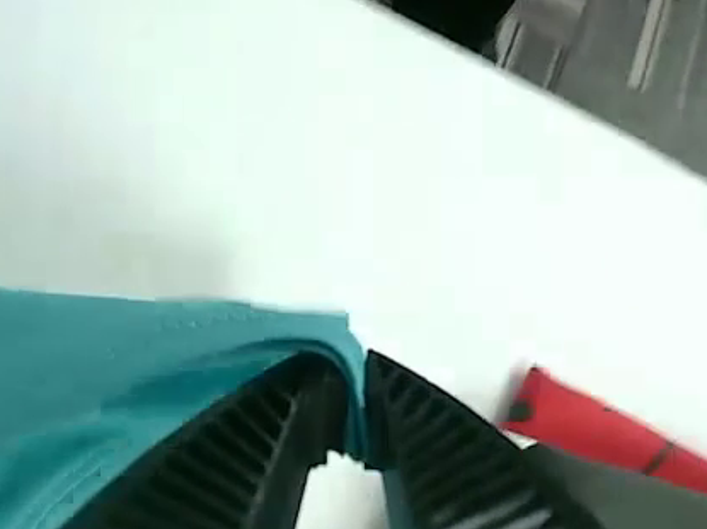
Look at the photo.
What's the camera depth reading for the spot at pixel 246,232?
=> roughly 27.7 cm
Can you tell how far the spot at pixel 607,276 is from the camera?
=> roughly 30.7 cm
distance camera the spot at pixel 108,232
=> roughly 26.5 cm
